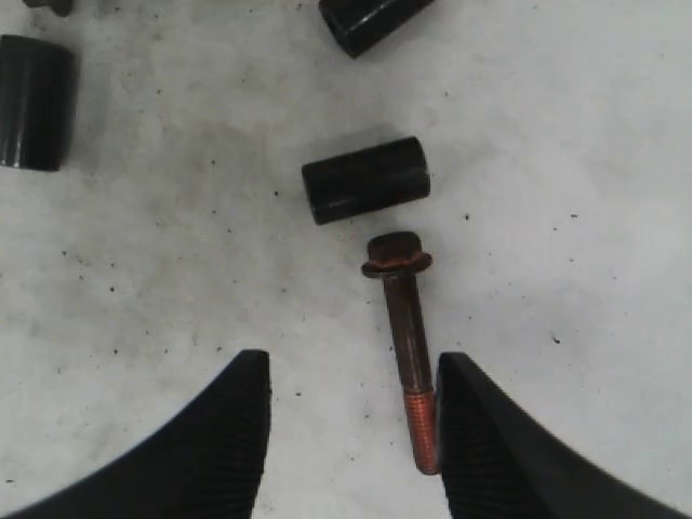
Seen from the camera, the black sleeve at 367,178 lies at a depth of 0.14 m.
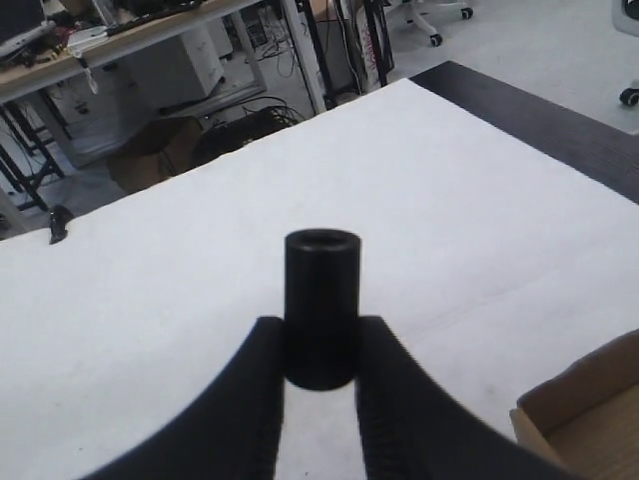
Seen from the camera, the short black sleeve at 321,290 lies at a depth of 0.10 m.
